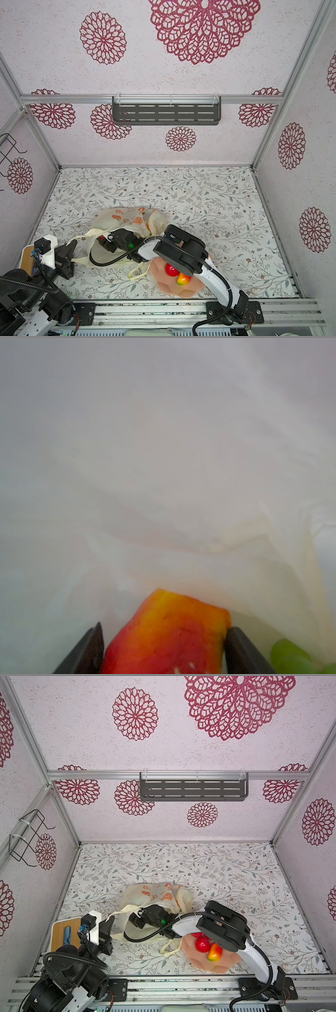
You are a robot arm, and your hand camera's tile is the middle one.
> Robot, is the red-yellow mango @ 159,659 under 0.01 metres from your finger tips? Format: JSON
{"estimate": false}
